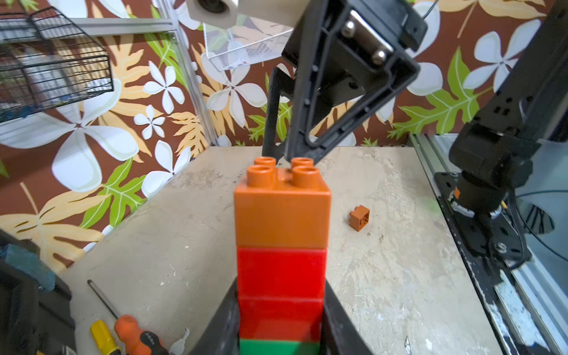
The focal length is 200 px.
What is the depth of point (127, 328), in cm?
27.3
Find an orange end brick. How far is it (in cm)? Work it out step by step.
Pixel: (359, 215)
Endpoints: (350, 226), (368, 209)
Size in pixels = sqrt((368 - 350)**2 + (226 - 209)**2) = 25 px
Real size ~ 4.4 cm
Distance = focal length * real size / size in pixels = 200 * 4.4 / 25 = 35.2 cm
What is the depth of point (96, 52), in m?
0.464
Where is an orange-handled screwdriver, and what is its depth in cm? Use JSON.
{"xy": [143, 342], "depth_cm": 25.0}
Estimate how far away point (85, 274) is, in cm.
39.1
